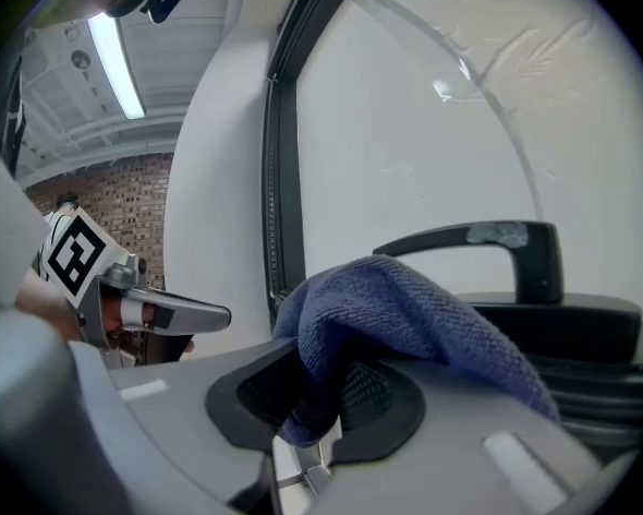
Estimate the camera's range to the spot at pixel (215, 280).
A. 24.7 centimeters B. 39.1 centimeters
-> B.
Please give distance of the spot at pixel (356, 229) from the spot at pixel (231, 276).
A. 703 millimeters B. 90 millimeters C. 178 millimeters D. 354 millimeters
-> D.
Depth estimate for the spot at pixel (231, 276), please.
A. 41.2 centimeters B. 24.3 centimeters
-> A.
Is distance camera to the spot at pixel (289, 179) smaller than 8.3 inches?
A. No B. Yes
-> A.
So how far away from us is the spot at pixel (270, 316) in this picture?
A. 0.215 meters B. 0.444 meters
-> B.
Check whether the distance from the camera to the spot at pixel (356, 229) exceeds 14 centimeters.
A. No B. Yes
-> B.
